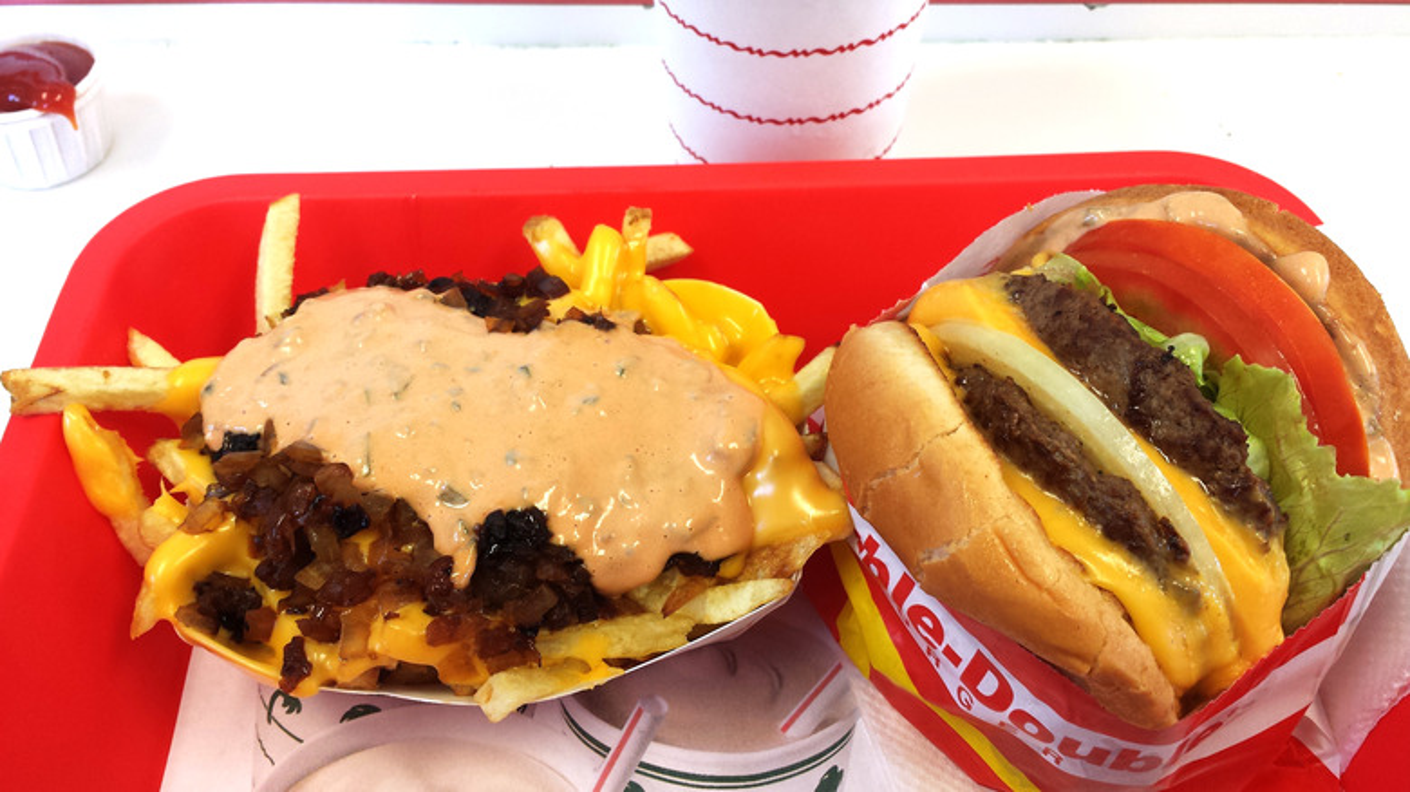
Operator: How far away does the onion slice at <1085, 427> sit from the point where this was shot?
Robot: 29.8 centimeters
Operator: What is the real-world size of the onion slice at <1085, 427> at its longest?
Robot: 7.8 centimeters
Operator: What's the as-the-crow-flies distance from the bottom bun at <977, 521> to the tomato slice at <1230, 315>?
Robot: 8.0 centimeters
